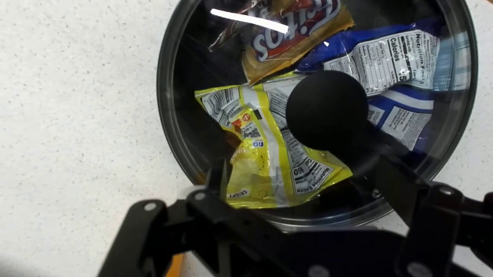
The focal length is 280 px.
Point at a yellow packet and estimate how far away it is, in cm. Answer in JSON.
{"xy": [283, 171], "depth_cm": 24.8}
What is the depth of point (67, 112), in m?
0.326
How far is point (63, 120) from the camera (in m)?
0.329
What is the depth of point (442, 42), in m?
0.235
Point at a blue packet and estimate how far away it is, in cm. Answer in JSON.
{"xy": [386, 55], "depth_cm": 24.2}
